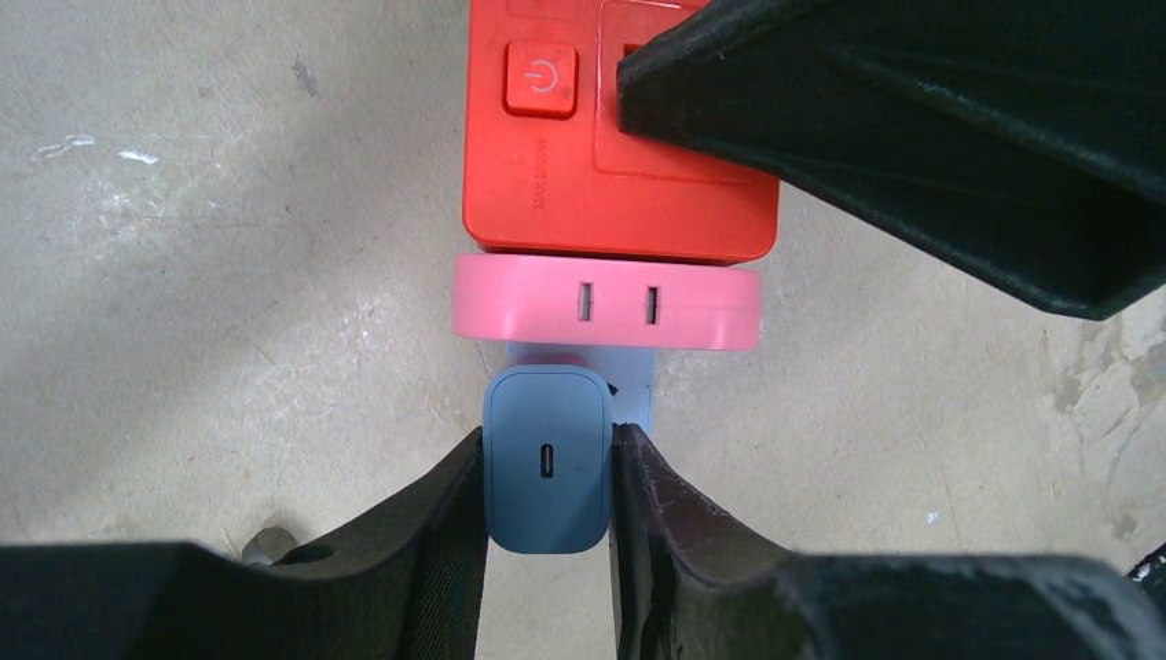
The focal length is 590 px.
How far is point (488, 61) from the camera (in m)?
0.097
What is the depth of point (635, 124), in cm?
10.0
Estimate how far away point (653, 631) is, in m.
0.077
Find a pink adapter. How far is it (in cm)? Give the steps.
Location: (528, 299)
Edge pixels: (454, 295), (759, 310)
Size in the image = √((759 - 454)² + (310 - 295)²) = 305 px
Physical size ≈ 5.6 cm
Depth = focal length · physical size / size in the image = 590 · 5.6 / 305 = 10.8 cm
